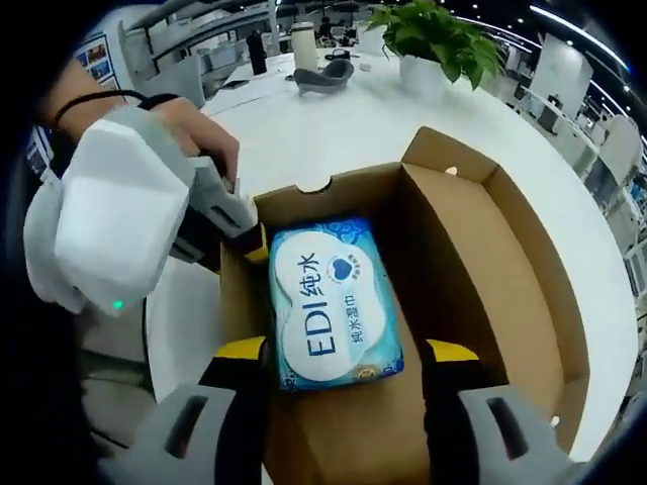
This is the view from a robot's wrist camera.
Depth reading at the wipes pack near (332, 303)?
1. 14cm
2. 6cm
1
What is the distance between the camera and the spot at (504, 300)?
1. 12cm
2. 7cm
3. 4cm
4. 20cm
1
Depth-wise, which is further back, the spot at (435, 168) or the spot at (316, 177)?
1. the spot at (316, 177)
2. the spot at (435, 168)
1
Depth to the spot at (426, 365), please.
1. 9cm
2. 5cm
1
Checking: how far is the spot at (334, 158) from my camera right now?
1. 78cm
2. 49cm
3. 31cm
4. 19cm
3
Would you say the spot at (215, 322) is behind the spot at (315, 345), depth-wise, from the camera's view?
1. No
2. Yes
2
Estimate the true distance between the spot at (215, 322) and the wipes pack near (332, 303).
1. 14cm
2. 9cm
1
